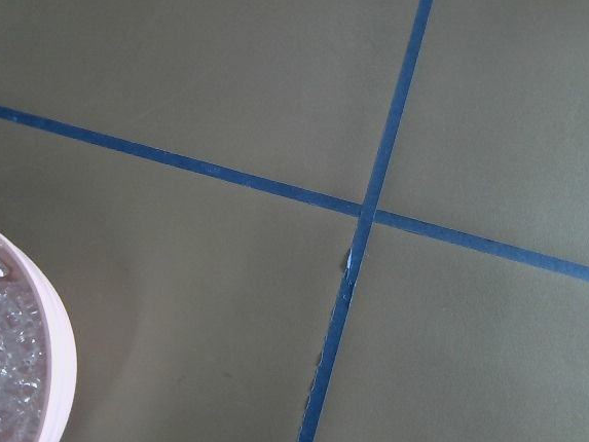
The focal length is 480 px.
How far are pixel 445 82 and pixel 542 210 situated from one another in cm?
12.2

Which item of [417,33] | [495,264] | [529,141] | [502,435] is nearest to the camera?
[502,435]

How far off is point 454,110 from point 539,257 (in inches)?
4.98

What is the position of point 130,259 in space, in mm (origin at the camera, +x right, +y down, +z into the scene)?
(-121, 28, 347)

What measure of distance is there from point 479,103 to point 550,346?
18.7 cm

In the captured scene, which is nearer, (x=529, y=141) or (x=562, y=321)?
(x=562, y=321)

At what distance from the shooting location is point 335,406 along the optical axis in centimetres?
31.9

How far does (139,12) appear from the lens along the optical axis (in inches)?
15.77

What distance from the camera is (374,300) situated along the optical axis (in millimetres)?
337

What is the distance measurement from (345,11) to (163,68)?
0.514ft

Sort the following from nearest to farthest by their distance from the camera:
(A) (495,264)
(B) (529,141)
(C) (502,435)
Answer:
1. (C) (502,435)
2. (A) (495,264)
3. (B) (529,141)

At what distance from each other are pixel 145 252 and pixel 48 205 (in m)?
0.085

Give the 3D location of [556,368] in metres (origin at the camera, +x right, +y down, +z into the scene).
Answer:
(0.178, 0.100, 0.323)

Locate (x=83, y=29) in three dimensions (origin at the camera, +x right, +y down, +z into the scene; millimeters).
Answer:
(-177, -161, 398)

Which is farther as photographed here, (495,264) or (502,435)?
(495,264)

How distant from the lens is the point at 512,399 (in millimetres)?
319

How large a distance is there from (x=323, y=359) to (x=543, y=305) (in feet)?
0.520

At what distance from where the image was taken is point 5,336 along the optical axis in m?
0.290

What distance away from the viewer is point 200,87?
0.381 metres

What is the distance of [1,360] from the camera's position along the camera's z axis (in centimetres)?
28.6

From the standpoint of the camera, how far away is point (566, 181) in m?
0.356

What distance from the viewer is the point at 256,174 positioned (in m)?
0.362

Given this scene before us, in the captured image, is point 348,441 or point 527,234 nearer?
point 348,441
